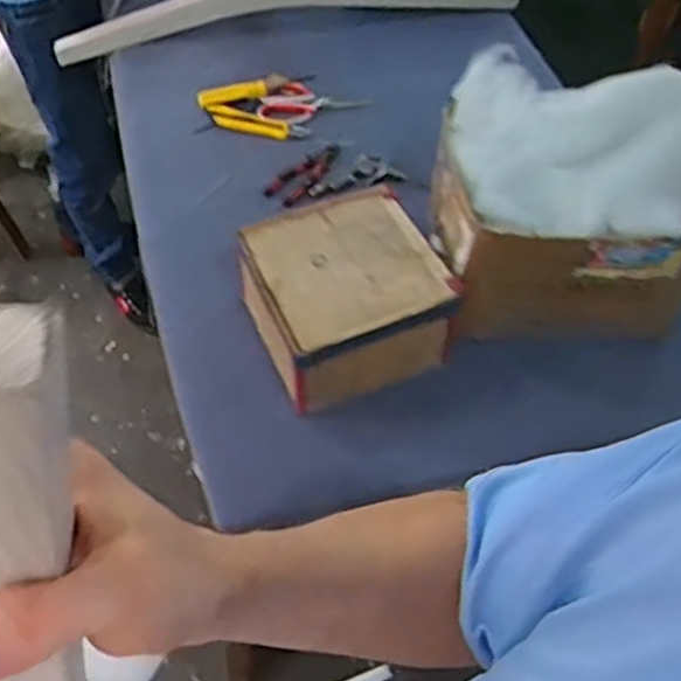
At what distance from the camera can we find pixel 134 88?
1332 millimetres

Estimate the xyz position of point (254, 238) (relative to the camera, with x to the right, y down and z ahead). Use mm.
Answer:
(-104, -123, 949)

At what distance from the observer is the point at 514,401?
1011 millimetres

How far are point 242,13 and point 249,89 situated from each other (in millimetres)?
239

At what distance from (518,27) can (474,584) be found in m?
1.31

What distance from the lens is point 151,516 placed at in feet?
1.03

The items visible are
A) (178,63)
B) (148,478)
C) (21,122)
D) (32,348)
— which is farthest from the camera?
(21,122)

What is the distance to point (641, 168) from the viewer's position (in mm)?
910

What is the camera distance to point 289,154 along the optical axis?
1233 millimetres

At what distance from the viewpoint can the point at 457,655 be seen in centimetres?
44.5

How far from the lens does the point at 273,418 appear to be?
971mm

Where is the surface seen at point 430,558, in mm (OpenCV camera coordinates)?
(48, 116, 421)

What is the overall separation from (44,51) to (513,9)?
0.88 meters

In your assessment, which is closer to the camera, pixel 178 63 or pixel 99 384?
pixel 178 63

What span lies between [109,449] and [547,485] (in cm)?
148.1

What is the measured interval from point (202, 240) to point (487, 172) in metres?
0.46

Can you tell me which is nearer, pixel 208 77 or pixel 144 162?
pixel 144 162

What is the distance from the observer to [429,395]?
0.99m

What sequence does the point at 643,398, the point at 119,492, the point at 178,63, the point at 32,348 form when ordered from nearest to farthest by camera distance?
the point at 32,348 < the point at 119,492 < the point at 643,398 < the point at 178,63

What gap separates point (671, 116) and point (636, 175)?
7.7 cm

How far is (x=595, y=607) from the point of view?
282mm

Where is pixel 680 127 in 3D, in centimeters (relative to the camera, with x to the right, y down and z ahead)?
(37.6, -23.5, 87.7)

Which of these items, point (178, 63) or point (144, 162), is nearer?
point (144, 162)
